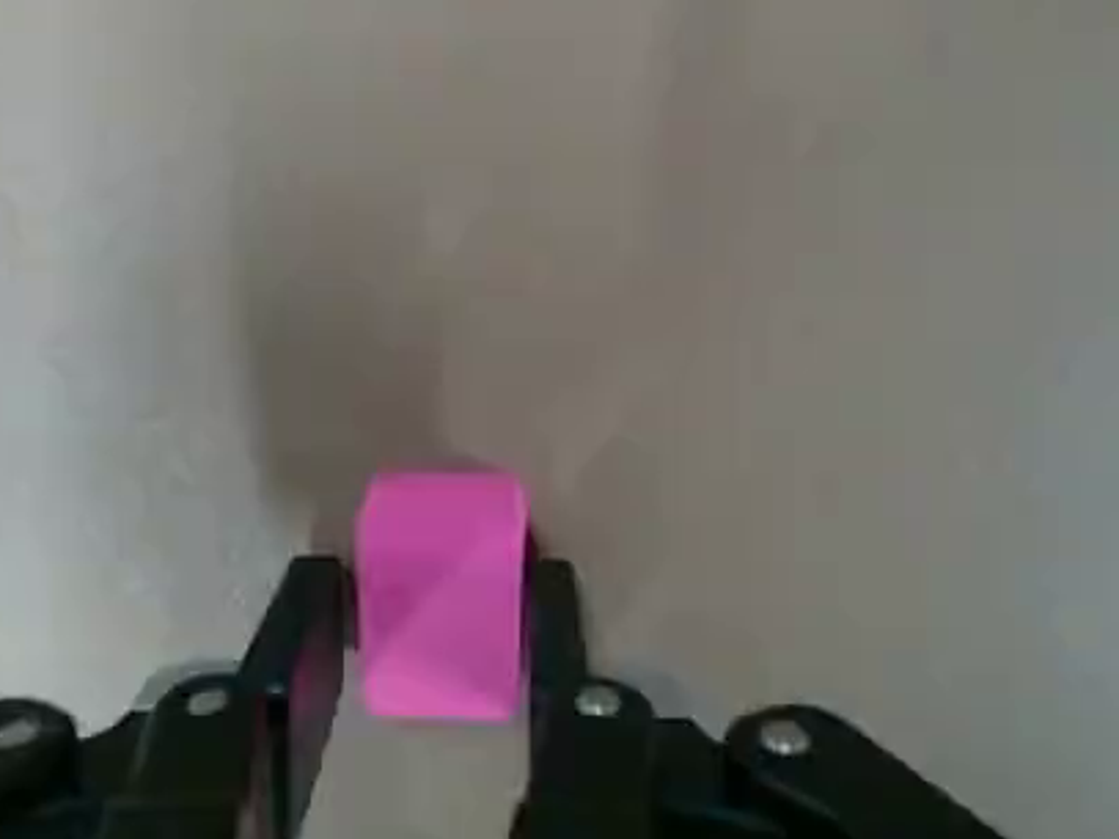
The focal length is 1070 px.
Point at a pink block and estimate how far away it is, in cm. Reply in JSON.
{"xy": [441, 535], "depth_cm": 14.4}
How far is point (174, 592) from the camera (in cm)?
16.2
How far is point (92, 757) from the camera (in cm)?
10.8
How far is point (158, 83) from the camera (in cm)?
14.5
